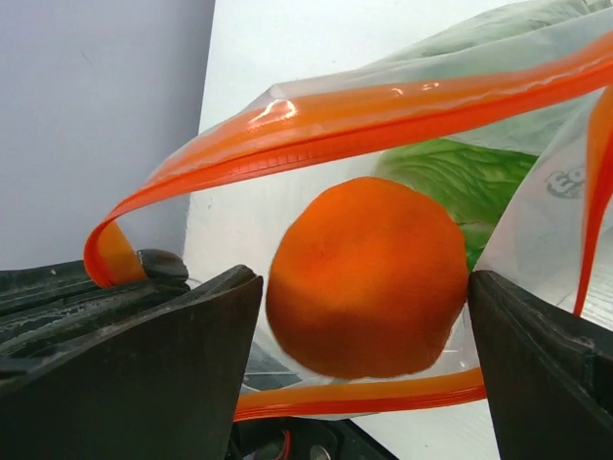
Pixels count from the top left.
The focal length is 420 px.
the orange at pixel [368, 279] width (real): 5.6 cm.
camera depth of the orange at pixel [368, 279]: 11.5 cm.
